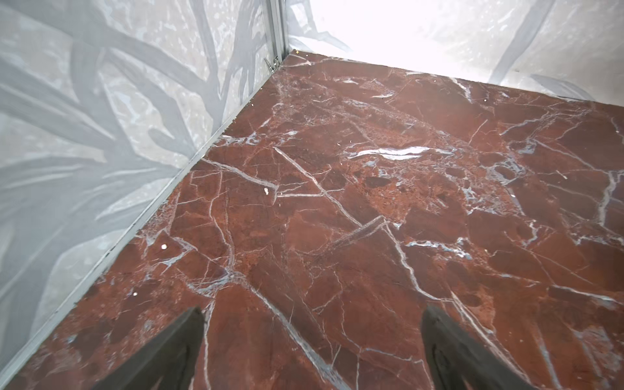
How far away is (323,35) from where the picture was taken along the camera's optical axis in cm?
40.4

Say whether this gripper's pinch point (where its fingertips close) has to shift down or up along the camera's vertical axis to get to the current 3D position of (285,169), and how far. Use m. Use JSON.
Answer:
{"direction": "up", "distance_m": 0.076}

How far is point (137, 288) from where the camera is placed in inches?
7.26

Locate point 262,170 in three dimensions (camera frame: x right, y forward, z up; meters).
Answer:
(-0.055, 0.252, 0.026)

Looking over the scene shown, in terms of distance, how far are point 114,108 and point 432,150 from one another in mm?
350

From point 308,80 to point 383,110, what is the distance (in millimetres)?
131

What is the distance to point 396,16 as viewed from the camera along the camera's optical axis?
1.138 ft

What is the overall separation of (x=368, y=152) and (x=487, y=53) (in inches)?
10.74

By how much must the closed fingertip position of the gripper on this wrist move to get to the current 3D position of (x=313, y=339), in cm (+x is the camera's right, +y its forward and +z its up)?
(0.2, 6.7, -5.1)

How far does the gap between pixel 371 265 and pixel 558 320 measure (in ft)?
0.460

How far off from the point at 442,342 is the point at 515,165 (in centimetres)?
26.2

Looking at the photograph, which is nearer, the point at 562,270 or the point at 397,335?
the point at 397,335

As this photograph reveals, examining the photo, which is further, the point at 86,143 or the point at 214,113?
the point at 214,113

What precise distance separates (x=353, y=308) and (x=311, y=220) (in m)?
0.081

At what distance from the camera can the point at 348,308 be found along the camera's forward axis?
0.173 meters

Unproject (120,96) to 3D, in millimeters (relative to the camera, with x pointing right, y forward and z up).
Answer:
(-197, 226, 95)

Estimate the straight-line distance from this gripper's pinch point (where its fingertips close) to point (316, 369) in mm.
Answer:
86

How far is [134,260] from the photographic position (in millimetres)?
198

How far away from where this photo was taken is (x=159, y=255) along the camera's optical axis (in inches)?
7.85

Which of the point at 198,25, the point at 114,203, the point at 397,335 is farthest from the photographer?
the point at 198,25

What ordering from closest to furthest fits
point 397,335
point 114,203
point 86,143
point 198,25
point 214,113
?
1. point 397,335
2. point 86,143
3. point 114,203
4. point 198,25
5. point 214,113

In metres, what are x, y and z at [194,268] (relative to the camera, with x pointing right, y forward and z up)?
(-0.102, 0.192, -0.062)

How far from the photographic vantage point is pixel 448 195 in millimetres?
227

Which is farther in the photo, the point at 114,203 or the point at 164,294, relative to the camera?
the point at 114,203

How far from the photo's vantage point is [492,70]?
13.91 inches

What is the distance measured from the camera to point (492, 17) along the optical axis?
1.019 ft

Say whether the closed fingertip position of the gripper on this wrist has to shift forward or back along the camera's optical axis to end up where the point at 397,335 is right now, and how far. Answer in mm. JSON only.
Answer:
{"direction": "forward", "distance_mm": 67}
